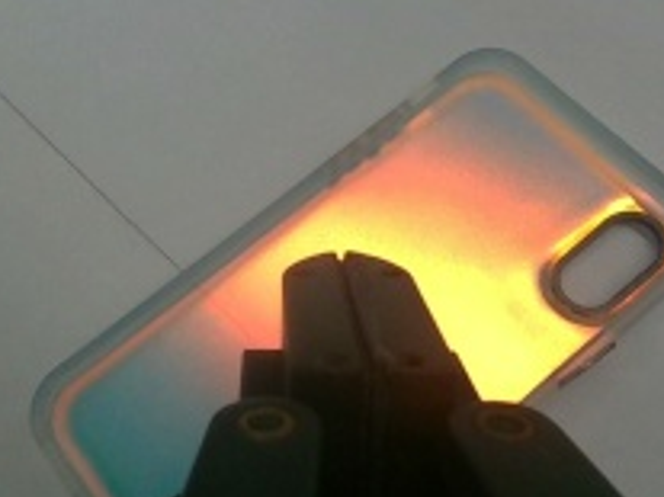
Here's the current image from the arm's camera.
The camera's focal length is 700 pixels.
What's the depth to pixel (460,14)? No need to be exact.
Approx. 20cm
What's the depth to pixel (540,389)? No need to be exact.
Approx. 16cm
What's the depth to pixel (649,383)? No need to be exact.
Approx. 16cm
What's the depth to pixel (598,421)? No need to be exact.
Approx. 15cm
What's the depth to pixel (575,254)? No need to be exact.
Approx. 17cm
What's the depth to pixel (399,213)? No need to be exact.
Approx. 17cm
